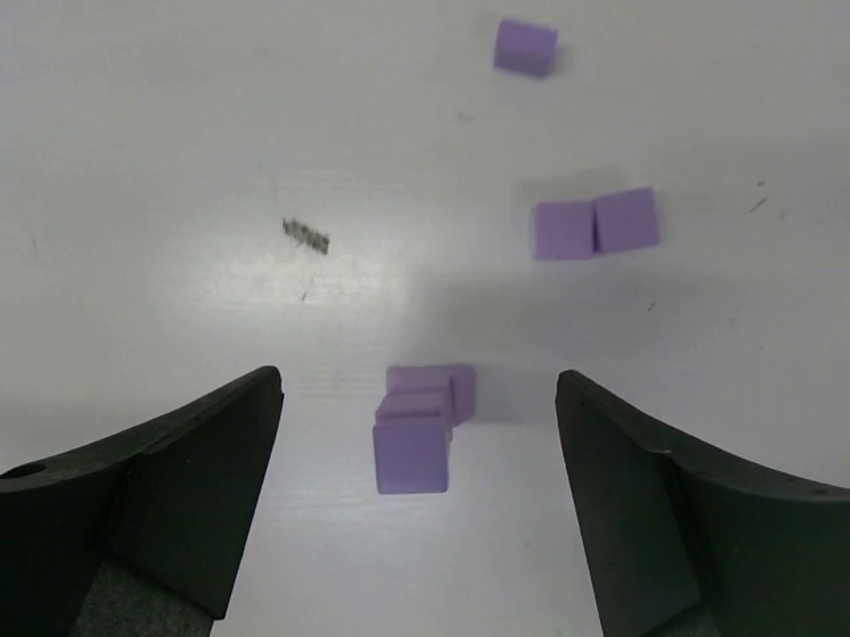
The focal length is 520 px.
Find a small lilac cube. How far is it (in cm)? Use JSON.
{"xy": [412, 445], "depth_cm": 21.5}
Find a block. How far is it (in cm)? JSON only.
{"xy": [562, 222], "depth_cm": 26.9}
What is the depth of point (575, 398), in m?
0.129
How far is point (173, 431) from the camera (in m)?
0.095
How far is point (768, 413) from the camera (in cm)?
30.0
